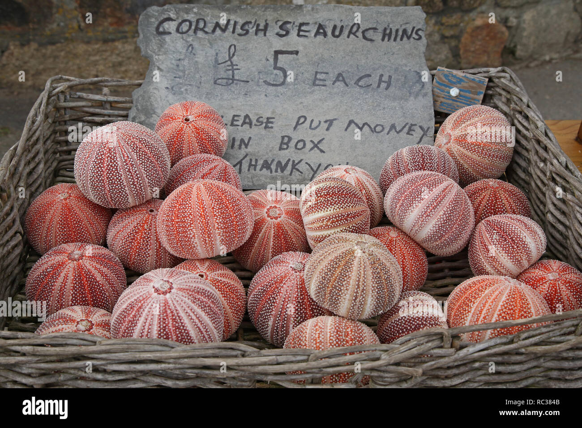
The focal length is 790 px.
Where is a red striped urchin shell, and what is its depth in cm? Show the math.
Pixel: (169, 308)
Endpoints: (113, 308), (223, 309)
Apparent size = √((223 − 113)² + (309 − 308)²) = 110 px
Real size ≈ 9.7 cm
Distance from the camera = focal length × real size ÷ apparent size = 790 × 9.7 ÷ 110 = 69.7 cm
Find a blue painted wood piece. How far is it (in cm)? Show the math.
Pixel: (463, 87)
Endpoints: (432, 92), (486, 86)
Apparent size = √((486 − 432)² + (92 − 86)²) = 54 px
Real size ≈ 6.7 cm
Distance from the camera = focal length × real size ÷ apparent size = 790 × 6.7 ÷ 54 = 98.0 cm
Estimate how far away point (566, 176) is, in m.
0.815
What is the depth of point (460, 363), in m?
0.671
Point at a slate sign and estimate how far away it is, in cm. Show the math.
Pixel: (292, 83)
Endpoints: (150, 65), (432, 100)
Apparent size = √((432 − 150)² + (100 − 65)²) = 284 px
Real size ≈ 34.8 cm
Distance from the camera = focal length × real size ÷ apparent size = 790 × 34.8 ÷ 284 = 96.8 cm
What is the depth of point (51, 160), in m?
0.921
